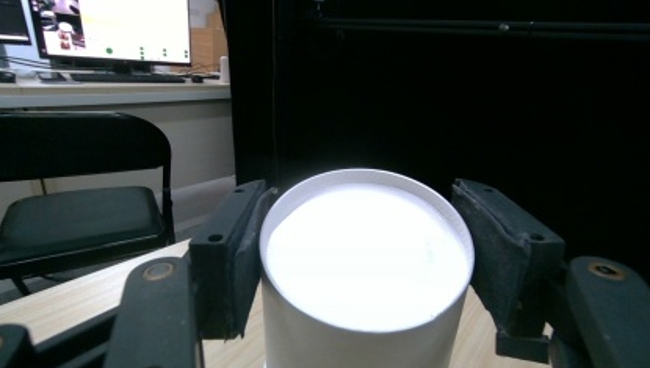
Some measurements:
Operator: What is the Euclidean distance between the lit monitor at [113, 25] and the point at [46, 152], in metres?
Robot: About 1.02 meters.
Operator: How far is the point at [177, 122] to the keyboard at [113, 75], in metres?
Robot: About 0.33 meters.
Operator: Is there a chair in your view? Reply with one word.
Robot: Yes
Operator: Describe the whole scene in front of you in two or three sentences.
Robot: A white cylindrical object with a raised rim stands between the two black jaws of my gripper, above a light wood surface. On the left there is a black chair, and behind it a desk with a lit screen and a keyboard. The background on the right is mostly black.
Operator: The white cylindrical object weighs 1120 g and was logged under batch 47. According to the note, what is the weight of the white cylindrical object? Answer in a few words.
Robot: 1120 g
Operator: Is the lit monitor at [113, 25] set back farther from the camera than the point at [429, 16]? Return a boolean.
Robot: True
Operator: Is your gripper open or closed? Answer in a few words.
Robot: Open, around a white cylinder.
